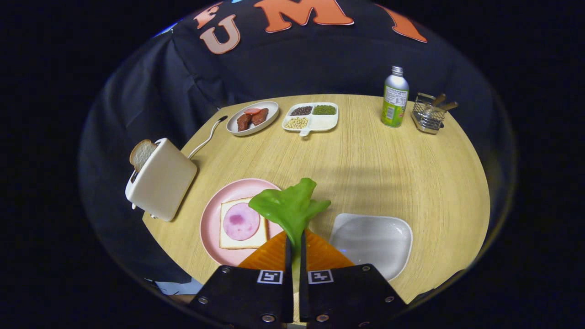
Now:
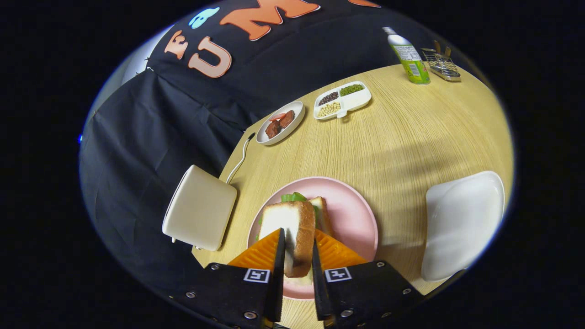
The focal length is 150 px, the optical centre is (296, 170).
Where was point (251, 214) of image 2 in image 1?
[207, 195]
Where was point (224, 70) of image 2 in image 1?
[226, 49]
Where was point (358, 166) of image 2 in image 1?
[298, 179]
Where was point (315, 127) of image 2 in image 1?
[279, 134]
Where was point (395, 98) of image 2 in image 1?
[355, 133]
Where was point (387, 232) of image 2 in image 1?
hidden
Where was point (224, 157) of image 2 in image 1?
[191, 129]
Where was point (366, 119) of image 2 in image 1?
[322, 143]
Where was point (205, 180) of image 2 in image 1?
[173, 154]
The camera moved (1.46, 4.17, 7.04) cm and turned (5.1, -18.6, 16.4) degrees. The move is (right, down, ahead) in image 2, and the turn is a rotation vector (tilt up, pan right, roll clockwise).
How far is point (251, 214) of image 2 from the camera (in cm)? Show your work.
In image 1: (207, 195)
Lens distortion: too large to triangulate
Depth ~ 31.9 cm
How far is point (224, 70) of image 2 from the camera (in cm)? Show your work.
In image 1: (226, 49)
Lens distortion: too large to triangulate
Depth ~ 57.4 cm
